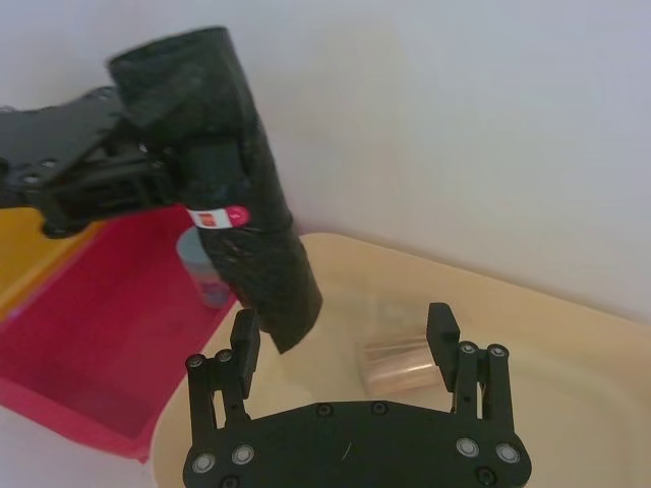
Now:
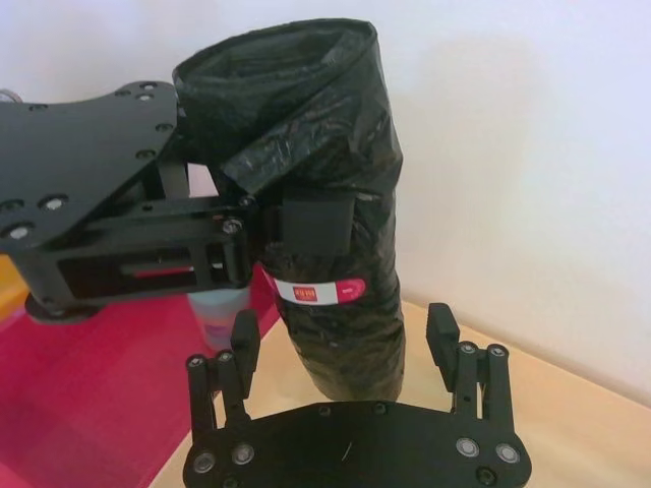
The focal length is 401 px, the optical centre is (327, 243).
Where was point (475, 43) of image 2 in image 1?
[380, 18]
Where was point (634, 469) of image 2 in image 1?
[563, 354]
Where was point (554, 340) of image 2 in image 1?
[491, 257]
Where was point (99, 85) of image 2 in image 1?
[79, 87]
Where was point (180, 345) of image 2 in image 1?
[182, 305]
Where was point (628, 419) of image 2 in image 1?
[552, 313]
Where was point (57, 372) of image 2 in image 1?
[81, 339]
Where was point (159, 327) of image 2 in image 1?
[162, 294]
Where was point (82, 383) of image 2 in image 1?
[104, 345]
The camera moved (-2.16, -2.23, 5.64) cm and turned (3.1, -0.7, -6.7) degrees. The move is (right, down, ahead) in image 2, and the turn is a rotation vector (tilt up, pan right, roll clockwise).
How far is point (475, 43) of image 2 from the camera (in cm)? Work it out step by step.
Match in image 1: (380, 18)
Lens distortion: small
Corrected for the turn = (380, 18) rotated by (-3.1, 0.7, 6.7) degrees = (407, 53)
Parallax in x = 407 − 475 = -68 px
Pixels from centre = 407 − 327 = 80 px
Depth = (focal length × move right − pixels from centre × move ahead) ÷ parallax = (401 × (-2.16) − 80 × 5.64) ÷ (-68) = (-866.16 − 451.2) ÷ (-68) = -1317.36 ÷ (-68) = 19.4 cm
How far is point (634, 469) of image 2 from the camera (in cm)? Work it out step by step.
Match in image 1: (563, 354)
Lens distortion: small
Corrected for the turn = (563, 354) rotated by (-3.1, 0.7, 6.7) degrees = (558, 407)
Parallax in x = 558 − 634 = -76 px
Pixels from centre = 558 − 327 = 231 px
Depth = (focal length × move right − pixels from centre × move ahead) ÷ parallax = (401 × (-2.16) − 231 × 5.64) ÷ (-76) = (-866.16 − 1302.84) ÷ (-76) = -2169 ÷ (-76) = 28.5 cm
